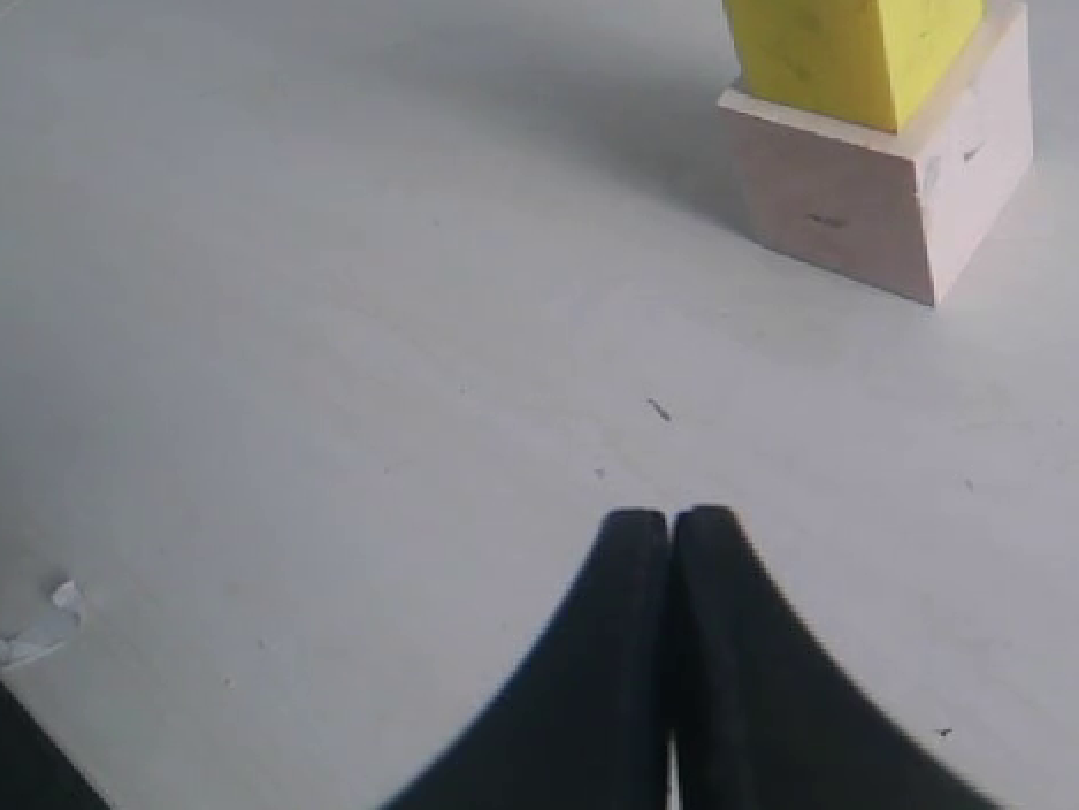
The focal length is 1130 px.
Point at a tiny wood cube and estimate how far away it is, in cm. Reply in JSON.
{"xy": [893, 212], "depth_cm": 37.9}
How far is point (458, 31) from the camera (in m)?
0.619
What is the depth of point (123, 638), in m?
0.430
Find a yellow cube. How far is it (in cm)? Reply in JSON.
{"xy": [836, 40], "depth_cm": 34.7}
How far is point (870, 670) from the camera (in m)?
0.342
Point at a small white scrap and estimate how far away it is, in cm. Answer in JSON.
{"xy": [3, 654], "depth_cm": 44.0}
